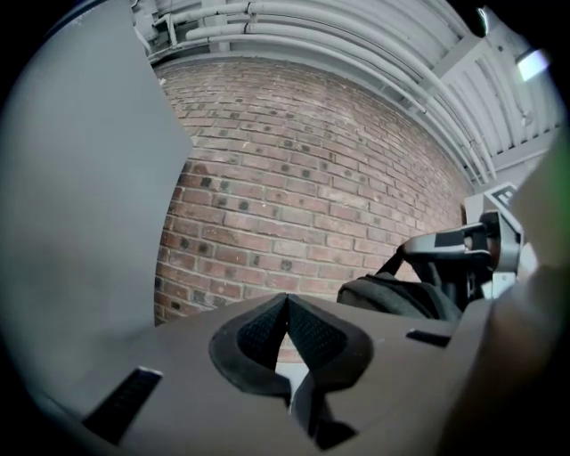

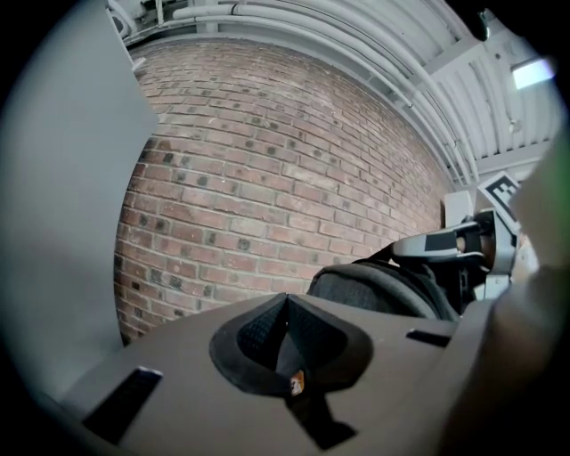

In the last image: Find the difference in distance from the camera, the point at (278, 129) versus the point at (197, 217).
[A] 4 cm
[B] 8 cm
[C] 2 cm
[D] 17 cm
B

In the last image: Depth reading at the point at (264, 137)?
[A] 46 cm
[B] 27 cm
A

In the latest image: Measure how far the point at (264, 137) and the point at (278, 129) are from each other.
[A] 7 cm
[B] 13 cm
A

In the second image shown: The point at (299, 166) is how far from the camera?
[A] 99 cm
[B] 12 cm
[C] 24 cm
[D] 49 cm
D

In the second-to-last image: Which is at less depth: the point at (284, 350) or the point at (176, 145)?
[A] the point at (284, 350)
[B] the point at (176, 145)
B

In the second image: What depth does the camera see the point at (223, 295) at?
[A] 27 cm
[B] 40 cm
B

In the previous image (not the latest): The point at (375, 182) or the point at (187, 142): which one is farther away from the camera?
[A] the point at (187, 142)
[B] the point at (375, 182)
B

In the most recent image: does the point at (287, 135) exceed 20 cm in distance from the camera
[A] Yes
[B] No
A

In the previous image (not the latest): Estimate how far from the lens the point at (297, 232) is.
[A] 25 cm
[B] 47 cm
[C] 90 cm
B

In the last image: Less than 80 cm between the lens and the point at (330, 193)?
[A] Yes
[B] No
A

